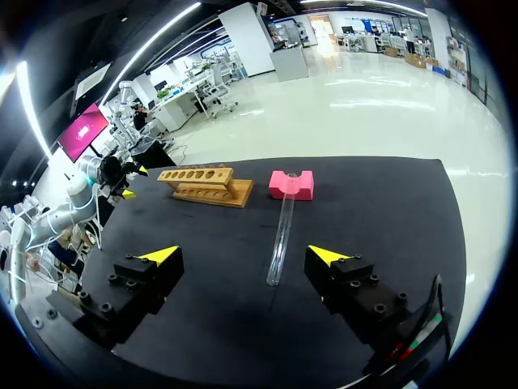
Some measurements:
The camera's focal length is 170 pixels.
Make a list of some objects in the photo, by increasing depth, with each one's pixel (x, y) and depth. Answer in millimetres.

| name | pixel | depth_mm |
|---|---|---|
| clear glass test tube | [273, 278] | 242 |
| pink block | [303, 185] | 288 |
| wooden test tube rack | [216, 185] | 414 |
| office chair | [217, 96] | 2806 |
| white desk | [173, 112] | 3409 |
| white cabinet | [174, 113] | 3438 |

